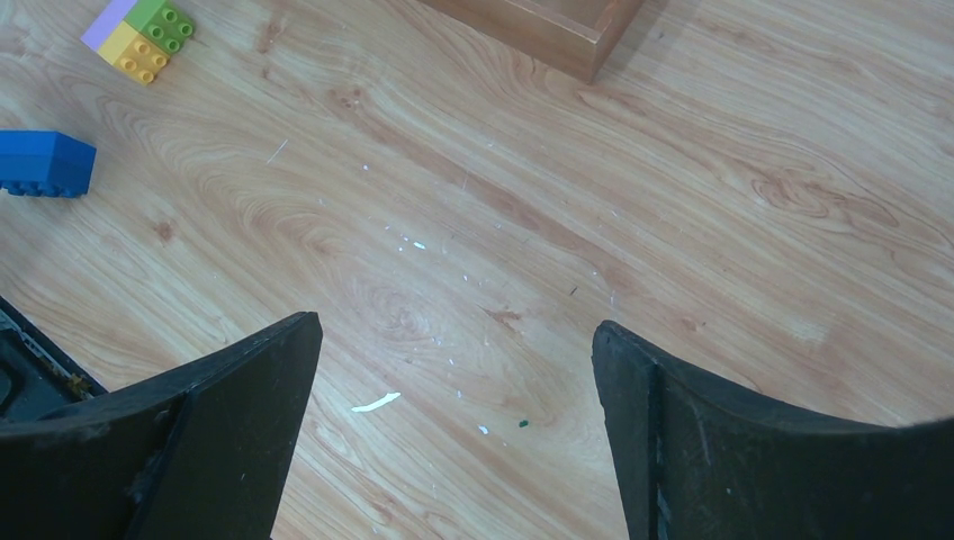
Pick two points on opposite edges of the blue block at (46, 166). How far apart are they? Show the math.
True span ~ 4.6 cm
Endpoints: (45, 195), (48, 132)
Apparent span = sqrt((48 - 45)**2 + (195 - 132)**2) = 63 px
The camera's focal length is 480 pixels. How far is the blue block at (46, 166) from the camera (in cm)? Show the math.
Depth = focal length * true span / apparent span = 480 * 4.6 / 63 = 35.0 cm
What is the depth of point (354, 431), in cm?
31.2
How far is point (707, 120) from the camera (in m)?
0.309
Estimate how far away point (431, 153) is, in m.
0.335
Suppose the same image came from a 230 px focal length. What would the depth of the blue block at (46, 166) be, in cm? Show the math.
Depth = focal length * true span / apparent span = 230 * 4.6 / 63 = 16.8 cm
